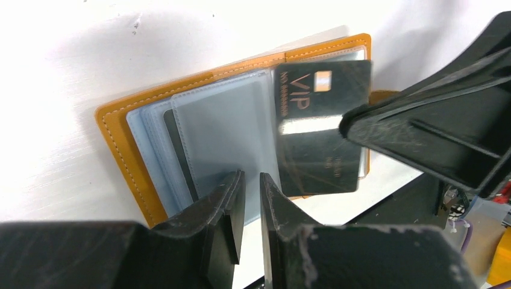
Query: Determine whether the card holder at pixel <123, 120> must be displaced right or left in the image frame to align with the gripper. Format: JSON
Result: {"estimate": "right"}
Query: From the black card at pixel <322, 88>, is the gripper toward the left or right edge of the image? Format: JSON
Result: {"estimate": "left"}
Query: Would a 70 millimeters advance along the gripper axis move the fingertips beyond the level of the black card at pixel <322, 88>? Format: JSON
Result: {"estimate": true}
